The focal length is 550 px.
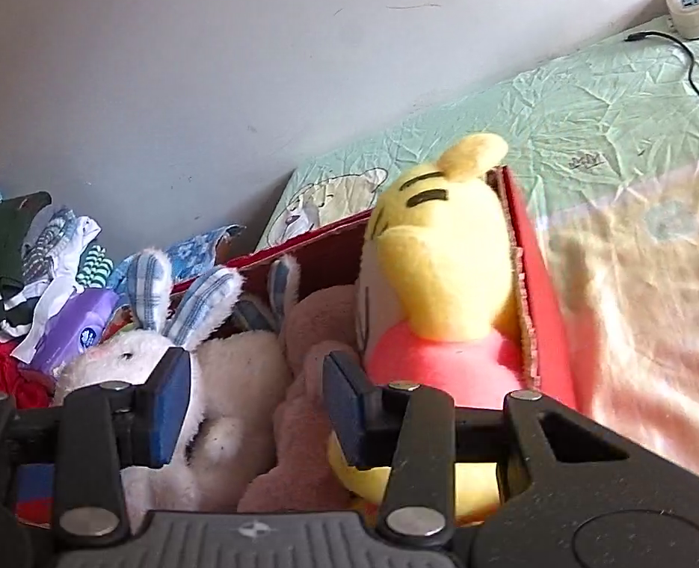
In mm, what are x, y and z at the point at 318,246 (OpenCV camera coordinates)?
(-18, -22, 324)

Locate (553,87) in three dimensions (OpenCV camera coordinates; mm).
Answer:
(229, -205, 552)

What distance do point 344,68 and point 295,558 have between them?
67.3 cm

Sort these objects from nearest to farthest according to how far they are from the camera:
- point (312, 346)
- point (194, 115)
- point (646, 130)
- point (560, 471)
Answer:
point (560, 471), point (312, 346), point (646, 130), point (194, 115)

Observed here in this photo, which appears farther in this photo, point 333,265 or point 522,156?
point 522,156

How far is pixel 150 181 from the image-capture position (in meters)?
0.848

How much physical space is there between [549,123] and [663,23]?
0.674 feet

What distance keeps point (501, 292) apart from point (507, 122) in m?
0.405

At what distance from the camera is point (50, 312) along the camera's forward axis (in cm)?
67.6

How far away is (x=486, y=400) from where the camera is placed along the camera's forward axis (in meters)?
0.174

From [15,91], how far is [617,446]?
3.158ft

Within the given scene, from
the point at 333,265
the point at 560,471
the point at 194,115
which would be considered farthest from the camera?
the point at 194,115

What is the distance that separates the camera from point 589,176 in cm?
43.3

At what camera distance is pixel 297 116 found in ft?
2.361

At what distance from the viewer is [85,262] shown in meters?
0.823

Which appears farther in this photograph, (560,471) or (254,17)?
(254,17)

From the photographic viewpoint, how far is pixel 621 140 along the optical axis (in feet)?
1.432

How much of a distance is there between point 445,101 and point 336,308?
46.1cm

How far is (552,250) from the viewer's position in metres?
0.401

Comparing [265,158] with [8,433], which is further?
[265,158]

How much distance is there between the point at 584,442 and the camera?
0.267ft

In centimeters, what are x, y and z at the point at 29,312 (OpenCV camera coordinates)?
(-46.0, 5.1, 71.6)

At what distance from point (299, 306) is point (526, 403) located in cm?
22.3
